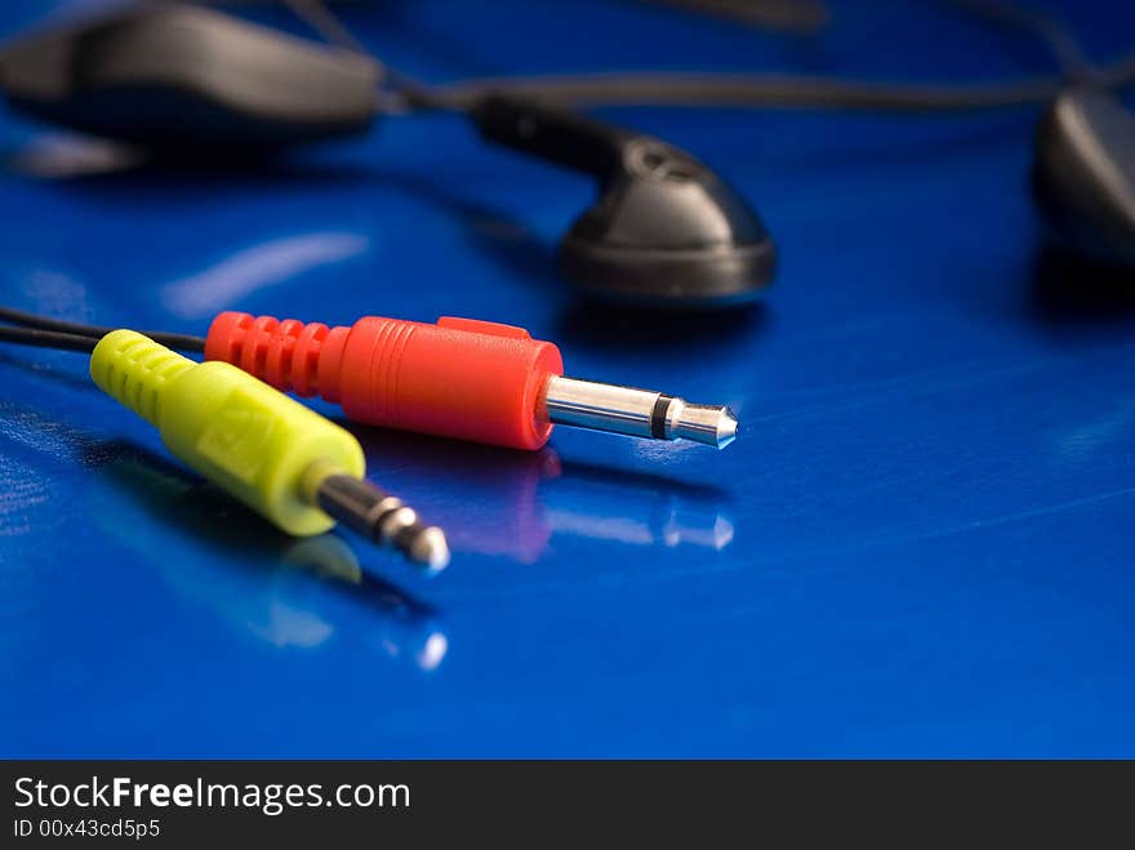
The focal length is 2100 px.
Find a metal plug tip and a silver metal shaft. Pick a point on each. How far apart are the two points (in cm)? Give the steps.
Metal plug tip: pixel (382, 520), depth ≈ 14.1 cm
Silver metal shaft: pixel (636, 412), depth ≈ 15.9 cm
Offset across the image ≈ 1.9 cm
Depth offset = 15.9 - 14.1 = 1.8 cm
Distance = √(offset across the image² + depth offset²) = √(1.9² + 1.8²) = 2.6 cm
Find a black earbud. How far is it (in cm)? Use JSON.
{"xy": [642, 213], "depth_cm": 18.9}
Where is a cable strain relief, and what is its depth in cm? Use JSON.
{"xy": [271, 350], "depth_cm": 16.5}
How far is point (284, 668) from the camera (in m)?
0.14
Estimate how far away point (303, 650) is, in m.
0.14
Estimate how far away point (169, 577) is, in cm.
14.8
